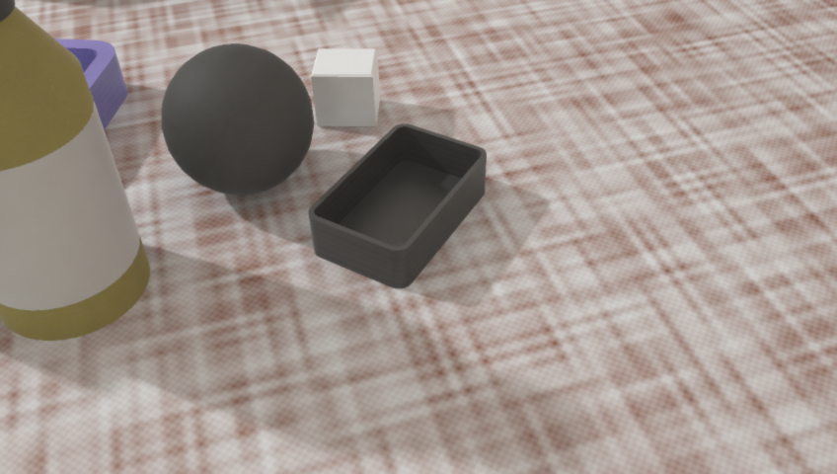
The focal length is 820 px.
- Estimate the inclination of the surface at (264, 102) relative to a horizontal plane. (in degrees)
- 50°
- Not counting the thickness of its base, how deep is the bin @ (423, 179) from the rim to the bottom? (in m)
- 0.016 m
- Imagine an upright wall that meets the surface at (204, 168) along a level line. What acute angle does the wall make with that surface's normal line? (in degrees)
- 87°
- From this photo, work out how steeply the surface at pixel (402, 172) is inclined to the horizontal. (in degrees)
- 0°
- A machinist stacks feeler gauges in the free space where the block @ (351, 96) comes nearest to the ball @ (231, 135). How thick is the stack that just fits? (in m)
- 0.014 m
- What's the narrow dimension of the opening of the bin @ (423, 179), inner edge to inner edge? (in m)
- 0.037 m
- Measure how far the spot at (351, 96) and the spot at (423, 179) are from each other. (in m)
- 0.051 m
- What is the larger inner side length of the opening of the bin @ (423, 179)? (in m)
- 0.061 m
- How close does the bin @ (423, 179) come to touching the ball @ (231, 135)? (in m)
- 0.019 m
